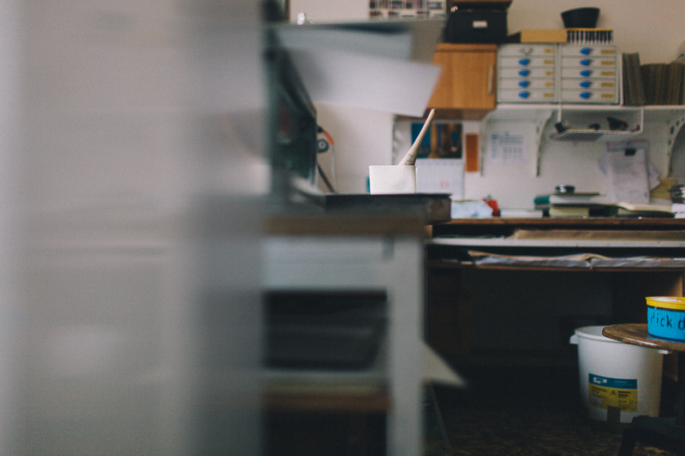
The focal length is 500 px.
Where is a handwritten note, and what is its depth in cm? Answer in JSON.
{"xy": [626, 171], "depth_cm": 259.9}
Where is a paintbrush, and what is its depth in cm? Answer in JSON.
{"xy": [418, 141], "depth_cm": 126.4}
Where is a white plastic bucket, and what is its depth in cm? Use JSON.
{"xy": [617, 376], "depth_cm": 168.7}
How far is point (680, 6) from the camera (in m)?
2.660
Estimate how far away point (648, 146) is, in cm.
260.9
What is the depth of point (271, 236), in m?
0.671
